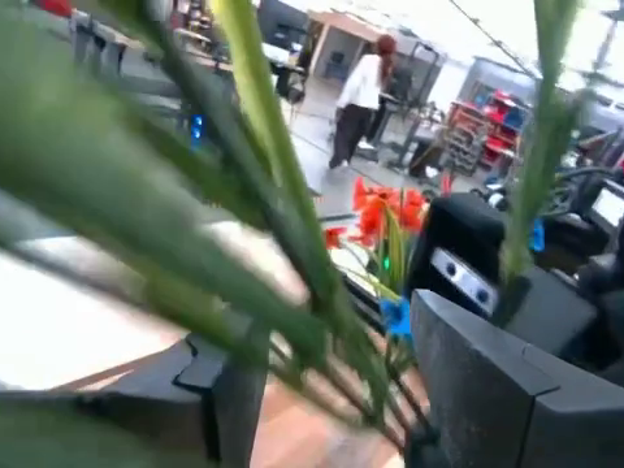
How much distance separates the camera from the spot at x=339, y=50? No need to be exact. 4585 mm
From where this photo was taken, how far away is the spot at x=211, y=373? No need to be exact. 63 mm
If I'm looking through this camera, how far away is the spot at x=248, y=404? No need to be exact. 81 mm
What's the 3D distance the spot at x=466, y=81 to the spot at x=211, y=373? No need to be exact. 5057 mm
Can you measure the spot at x=248, y=404 to the spot at x=339, y=50? No need to be exact. 4951 mm
